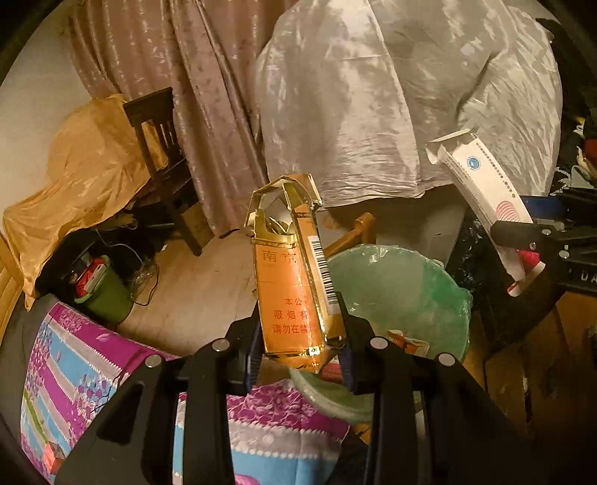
<question>Tell me which of the green plastic bag at (402, 284) and the curtain at (179, 74) sits nearer to the lens.</question>
<answer>The green plastic bag.</answer>
<question>Which of these is closer to the viewer: the medicine box at (489, 197) or the dark wooden chair at (164, 156)?</question>
<answer>The medicine box.</answer>
<question>depth of the spot at (198, 214)</question>
<answer>~49.6 in.</answer>
<question>Tell me the distance from the viewpoint to the spot at (186, 79).</question>
<answer>~31.1 in.</answer>
<question>Calculate the distance from the dark wooden chair at (164, 156) to the green plastic bag at (402, 284).</question>
<answer>~47.7 in.</answer>
